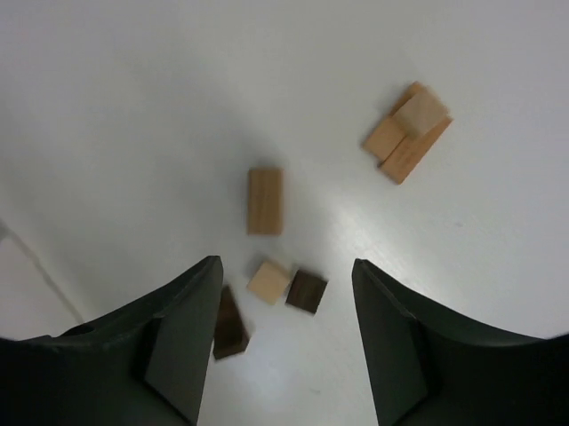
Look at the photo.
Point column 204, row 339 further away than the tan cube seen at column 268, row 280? nope
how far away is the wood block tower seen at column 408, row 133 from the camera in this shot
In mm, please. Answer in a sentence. From the viewpoint of this photo, the wood block tower seen at column 408, row 133 is 311 mm away.
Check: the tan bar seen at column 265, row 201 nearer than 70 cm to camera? yep
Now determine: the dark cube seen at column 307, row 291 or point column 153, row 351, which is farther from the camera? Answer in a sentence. Between the dark cube seen at column 307, row 291 and point column 153, row 351, the more distant from the lens is the dark cube seen at column 307, row 291.
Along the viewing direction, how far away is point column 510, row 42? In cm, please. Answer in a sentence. From where the picture was taken, point column 510, row 42 is about 32.2 cm away.
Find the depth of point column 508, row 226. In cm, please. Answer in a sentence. The distance between the lens and point column 508, row 226 is 32.7 cm.
